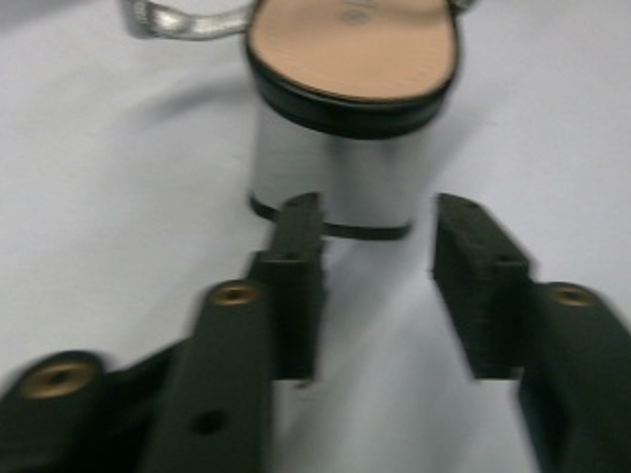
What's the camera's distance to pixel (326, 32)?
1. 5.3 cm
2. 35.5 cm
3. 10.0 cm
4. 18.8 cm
3. 10.0 cm
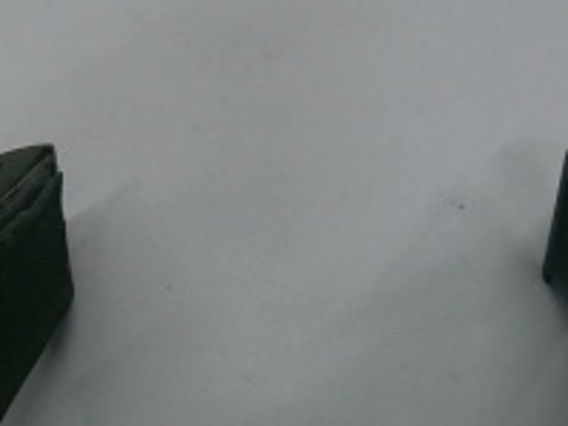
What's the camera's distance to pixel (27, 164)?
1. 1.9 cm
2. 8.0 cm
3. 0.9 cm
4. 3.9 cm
2. 8.0 cm
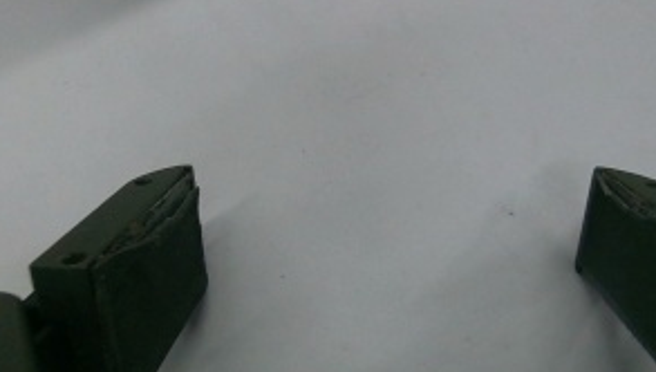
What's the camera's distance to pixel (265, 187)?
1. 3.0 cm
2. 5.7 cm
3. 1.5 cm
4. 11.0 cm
4. 11.0 cm
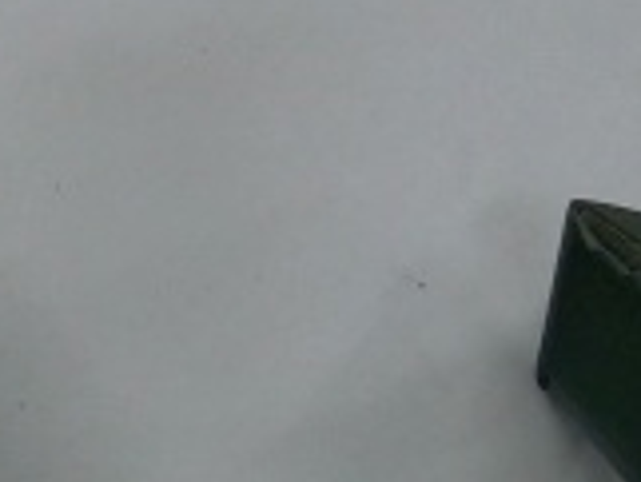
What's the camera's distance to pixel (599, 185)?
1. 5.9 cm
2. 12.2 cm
2. 12.2 cm
